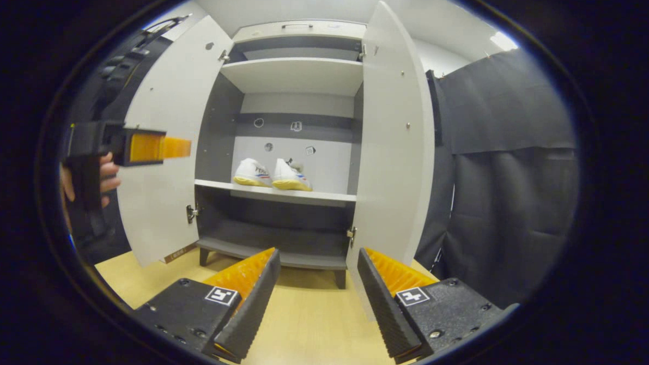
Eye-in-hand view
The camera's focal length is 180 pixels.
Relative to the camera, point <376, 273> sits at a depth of 3.9 inches.
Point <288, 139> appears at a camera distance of 26.2 inches.
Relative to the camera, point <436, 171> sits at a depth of 35.5 inches.
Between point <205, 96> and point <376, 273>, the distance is 23.6 inches.
